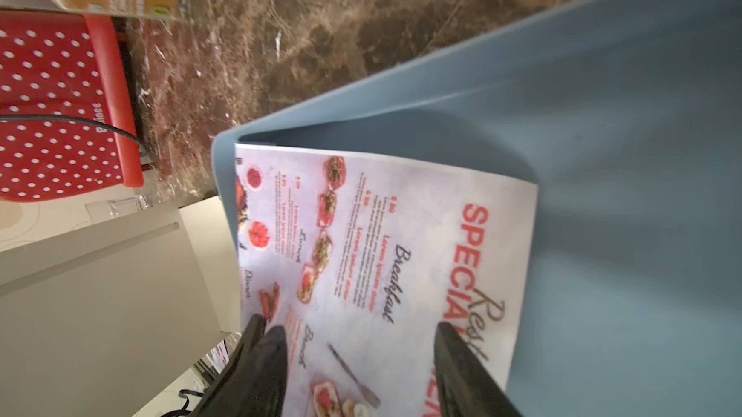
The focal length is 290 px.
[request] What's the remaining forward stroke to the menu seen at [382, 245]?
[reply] About 36 millimeters.
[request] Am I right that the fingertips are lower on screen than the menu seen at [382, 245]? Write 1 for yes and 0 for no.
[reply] 1.
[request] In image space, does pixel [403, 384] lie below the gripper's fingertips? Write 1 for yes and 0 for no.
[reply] 1.
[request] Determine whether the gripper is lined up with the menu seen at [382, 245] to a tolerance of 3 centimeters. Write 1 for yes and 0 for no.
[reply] 1
